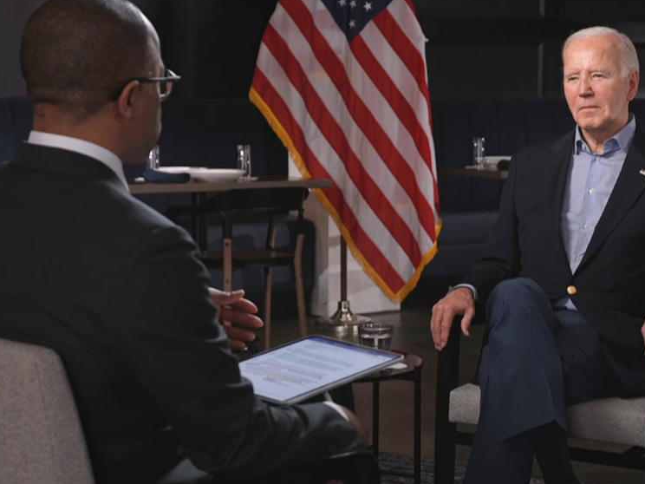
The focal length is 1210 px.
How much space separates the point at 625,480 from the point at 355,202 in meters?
2.73

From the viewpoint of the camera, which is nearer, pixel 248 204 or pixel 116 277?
pixel 116 277

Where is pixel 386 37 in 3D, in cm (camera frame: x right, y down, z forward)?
(31, -100, 594)

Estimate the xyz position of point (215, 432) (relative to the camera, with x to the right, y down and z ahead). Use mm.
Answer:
(-134, 239, 1516)

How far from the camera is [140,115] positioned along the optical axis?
1592mm

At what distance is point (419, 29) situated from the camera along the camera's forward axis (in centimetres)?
600

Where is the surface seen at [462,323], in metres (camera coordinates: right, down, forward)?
(0.32, 0.19, 2.72)

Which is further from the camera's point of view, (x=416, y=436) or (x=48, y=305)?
(x=416, y=436)

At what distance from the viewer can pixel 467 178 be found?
718 cm

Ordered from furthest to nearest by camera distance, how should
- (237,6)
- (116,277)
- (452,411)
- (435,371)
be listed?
1. (237,6)
2. (435,371)
3. (452,411)
4. (116,277)

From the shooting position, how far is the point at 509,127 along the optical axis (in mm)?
7297

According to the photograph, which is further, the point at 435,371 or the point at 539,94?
the point at 539,94

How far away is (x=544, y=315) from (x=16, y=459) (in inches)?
60.2

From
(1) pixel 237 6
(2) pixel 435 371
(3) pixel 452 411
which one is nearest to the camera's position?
(3) pixel 452 411

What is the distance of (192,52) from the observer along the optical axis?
6936mm

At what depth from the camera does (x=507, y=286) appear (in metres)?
2.72

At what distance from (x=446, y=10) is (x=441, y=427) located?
5292 millimetres

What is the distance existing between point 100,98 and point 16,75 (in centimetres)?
520

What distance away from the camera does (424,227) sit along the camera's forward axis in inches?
238

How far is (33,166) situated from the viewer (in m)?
1.56

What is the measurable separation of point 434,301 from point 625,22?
2.70m

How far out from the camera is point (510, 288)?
8.88ft

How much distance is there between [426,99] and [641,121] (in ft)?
6.99
